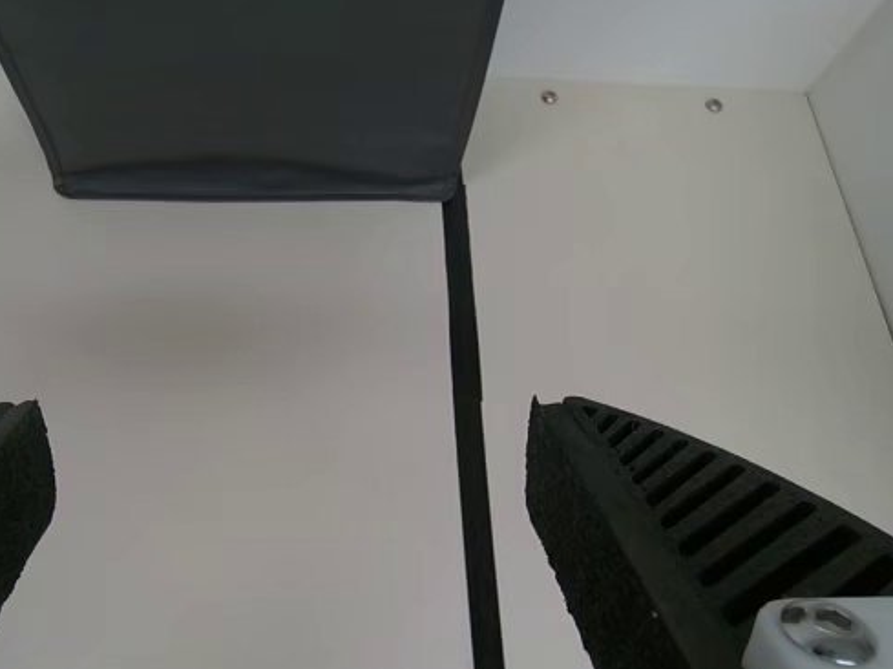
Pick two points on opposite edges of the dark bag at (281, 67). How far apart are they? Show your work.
Actual size ≈ 28.9 cm
Opposite edges: (4, 67), (484, 67)
Size in the image = 484 - 4 = 480 px
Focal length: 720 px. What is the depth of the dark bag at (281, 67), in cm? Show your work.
Depth = focal length × actual size / size in the image = 720 × 28.9 / 480 = 43.4 cm
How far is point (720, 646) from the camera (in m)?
0.067
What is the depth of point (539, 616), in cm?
41.6
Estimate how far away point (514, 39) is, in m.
0.566
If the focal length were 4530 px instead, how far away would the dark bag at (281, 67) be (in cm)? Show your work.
Depth = focal length × actual size / size in the image = 4530 × 28.9 / 480 = 272.7 cm
